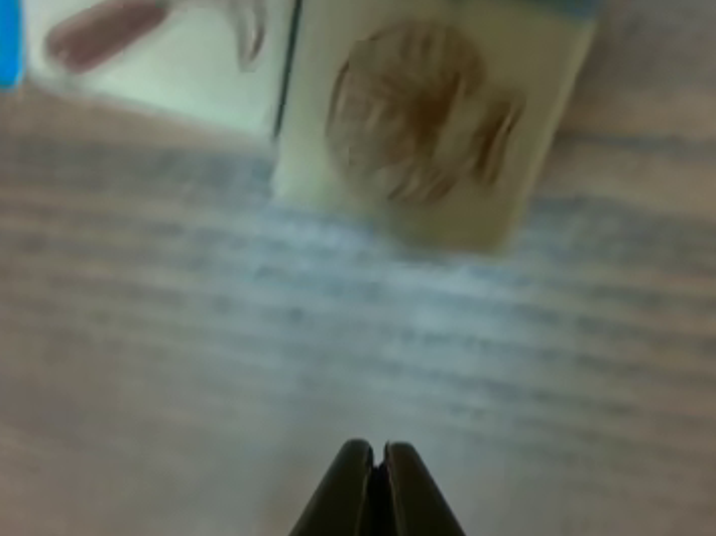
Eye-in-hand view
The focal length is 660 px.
Q: Camera distance of the spot at column 678, row 71? Tell me briefly.
A: It's about 9.1 centimeters away.
Q: Next, the distance between the spot at column 400, row 101 and the spot at column 678, row 71. Tell me briefly.
A: Around 4.7 centimeters.
Q: camera to the spot at column 646, row 160 distance pls
Tell me briefly.
A: I'd say 9.9 centimeters.
Q: The spot at column 654, row 156 — depth? Tell me briefly.
A: The camera is 9.8 centimeters from the spot at column 654, row 156.
Q: Give me the depth of the spot at column 378, row 377. Tell me briefly.
A: It's roughly 13.3 centimeters from the lens.
Q: For this image, determine the depth of the spot at column 166, row 55. Tell me briefly.
A: Roughly 7.2 centimeters from the viewpoint.
Q: distance from camera to the spot at column 269, row 107? Tell me briefly.
A: Approximately 7.3 centimeters.
Q: Estimate how far from the lens the spot at column 400, row 101 is. Tell me briefly.
A: I'd say 7.0 centimeters.
